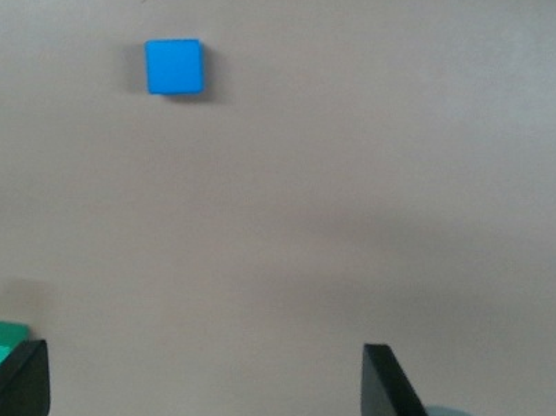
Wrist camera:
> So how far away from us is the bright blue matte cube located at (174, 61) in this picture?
0.491 meters
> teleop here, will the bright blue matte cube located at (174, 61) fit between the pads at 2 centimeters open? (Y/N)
N
